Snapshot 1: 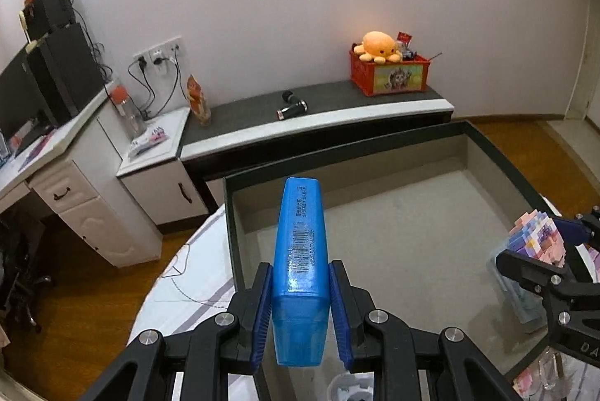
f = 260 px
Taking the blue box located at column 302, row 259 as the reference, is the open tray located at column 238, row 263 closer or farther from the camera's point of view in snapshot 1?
farther
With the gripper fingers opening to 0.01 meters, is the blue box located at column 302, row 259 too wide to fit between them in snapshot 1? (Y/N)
Y
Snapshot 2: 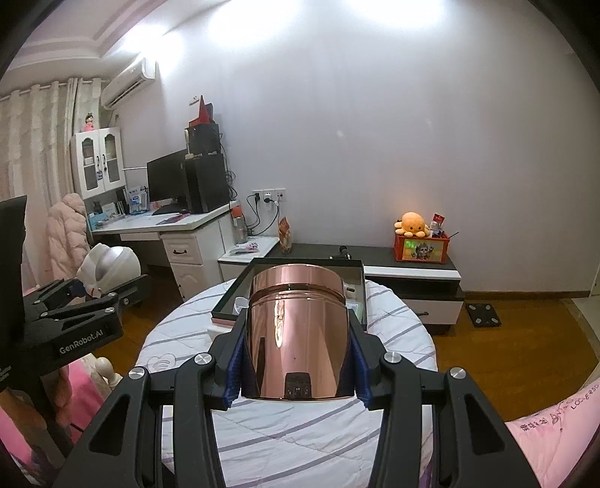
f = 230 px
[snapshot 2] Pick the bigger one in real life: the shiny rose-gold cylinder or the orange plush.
the orange plush
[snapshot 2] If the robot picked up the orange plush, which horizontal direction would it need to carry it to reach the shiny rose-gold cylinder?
left
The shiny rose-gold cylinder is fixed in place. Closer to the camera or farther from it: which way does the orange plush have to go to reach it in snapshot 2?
closer
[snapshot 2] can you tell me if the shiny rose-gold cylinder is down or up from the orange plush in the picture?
down
